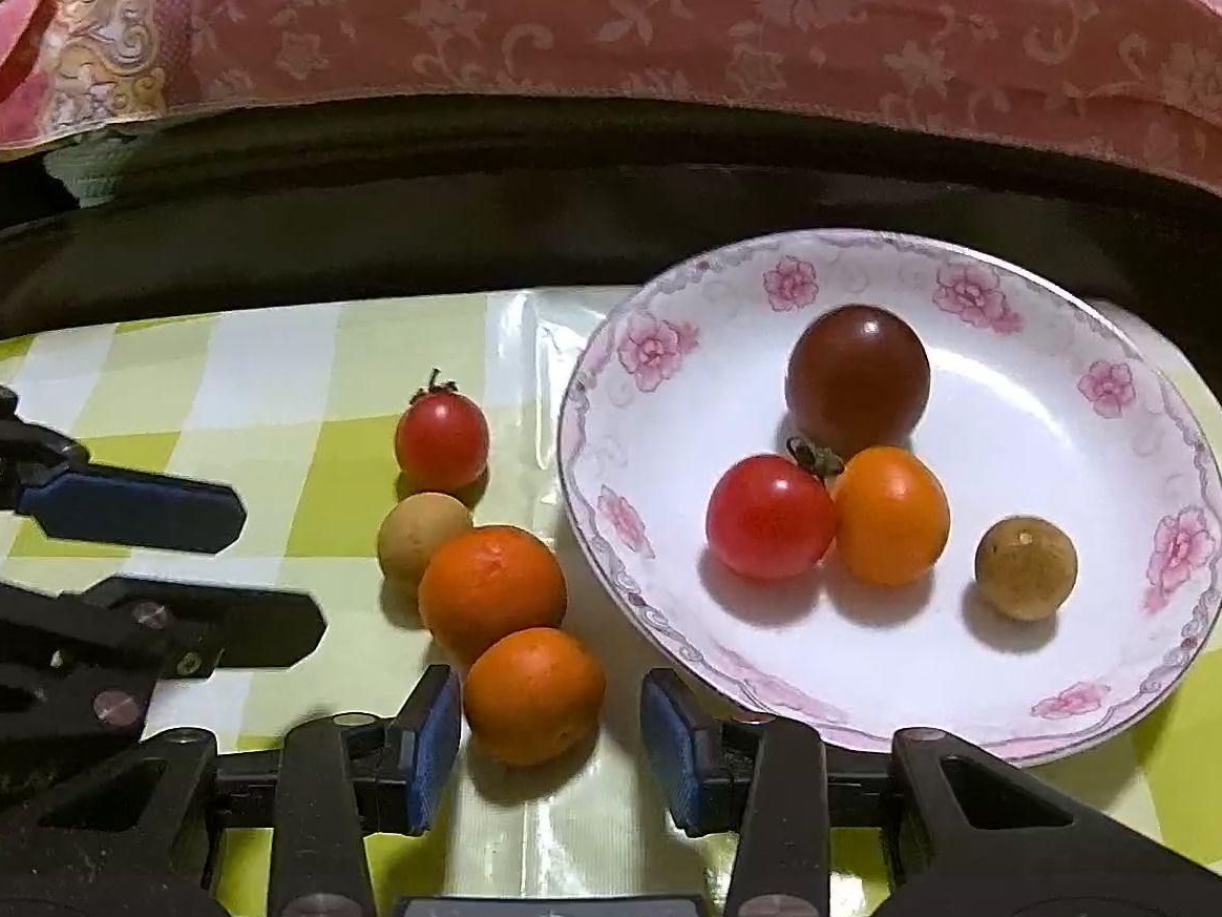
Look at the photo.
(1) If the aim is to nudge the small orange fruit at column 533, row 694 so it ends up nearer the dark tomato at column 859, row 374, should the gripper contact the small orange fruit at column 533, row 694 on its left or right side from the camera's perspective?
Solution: left
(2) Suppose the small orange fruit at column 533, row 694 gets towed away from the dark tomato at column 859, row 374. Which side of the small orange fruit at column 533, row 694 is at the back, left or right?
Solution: right
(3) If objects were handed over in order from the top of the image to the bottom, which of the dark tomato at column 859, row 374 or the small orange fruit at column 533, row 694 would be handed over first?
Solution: the dark tomato
